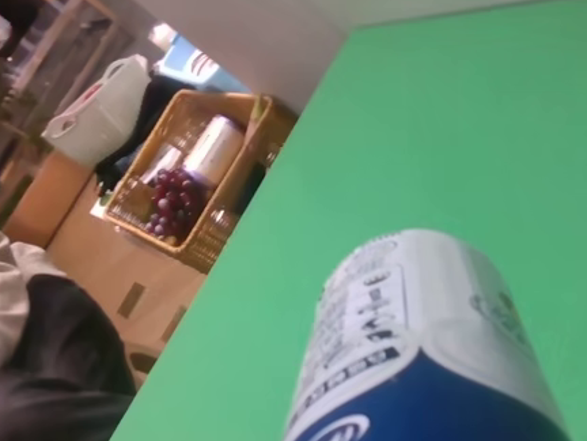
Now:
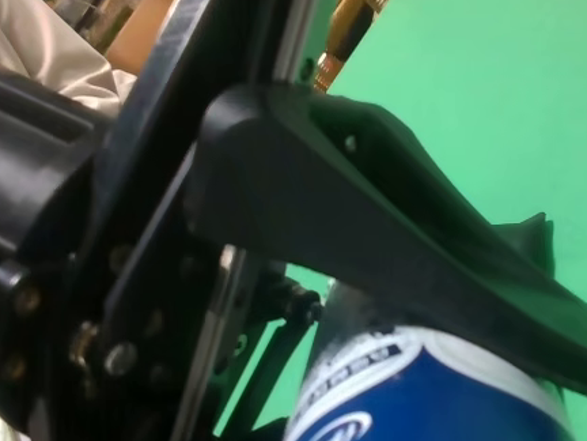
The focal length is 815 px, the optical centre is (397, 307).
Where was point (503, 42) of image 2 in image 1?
[375, 196]
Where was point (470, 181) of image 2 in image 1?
hidden
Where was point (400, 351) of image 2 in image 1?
moved
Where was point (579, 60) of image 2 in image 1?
[443, 209]
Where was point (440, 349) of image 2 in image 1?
moved
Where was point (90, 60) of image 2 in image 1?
out of view
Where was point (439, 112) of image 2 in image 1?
[324, 264]
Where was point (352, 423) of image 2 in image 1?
moved
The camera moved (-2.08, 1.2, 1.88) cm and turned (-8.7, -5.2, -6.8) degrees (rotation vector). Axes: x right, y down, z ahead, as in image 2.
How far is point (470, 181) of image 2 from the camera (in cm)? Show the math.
Match in image 1: hidden, so can't triangulate
Estimated depth: about 53.9 cm
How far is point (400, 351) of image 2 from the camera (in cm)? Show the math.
Match in image 1: it moved, so can't triangulate
Estimated depth: about 12.5 cm
